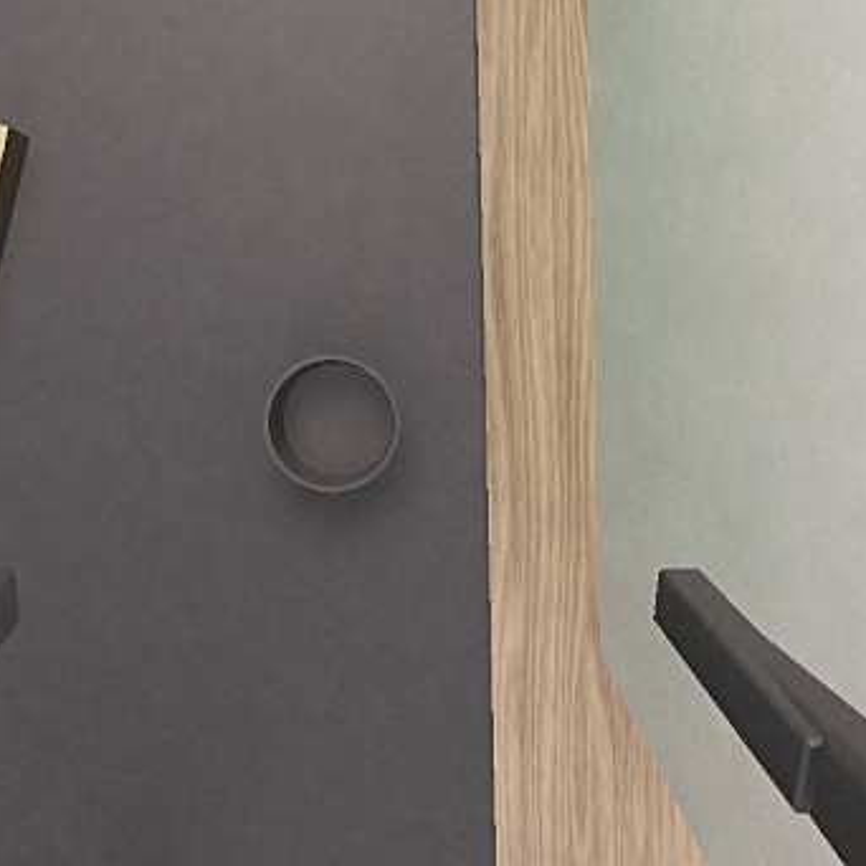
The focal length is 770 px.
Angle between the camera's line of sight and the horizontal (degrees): 84°
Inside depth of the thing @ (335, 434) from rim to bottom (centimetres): 2 cm
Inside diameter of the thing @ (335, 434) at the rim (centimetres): 6 cm
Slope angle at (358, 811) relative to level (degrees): 0°
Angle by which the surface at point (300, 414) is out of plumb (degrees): 89°
